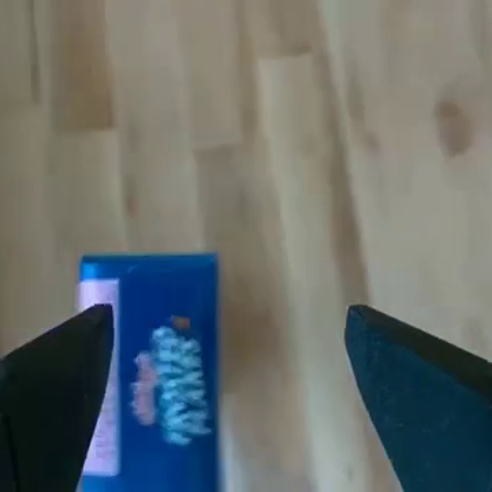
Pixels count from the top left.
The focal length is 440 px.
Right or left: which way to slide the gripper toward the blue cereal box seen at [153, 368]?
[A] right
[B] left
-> B
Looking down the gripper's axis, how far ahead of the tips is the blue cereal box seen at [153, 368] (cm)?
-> 0.7 cm
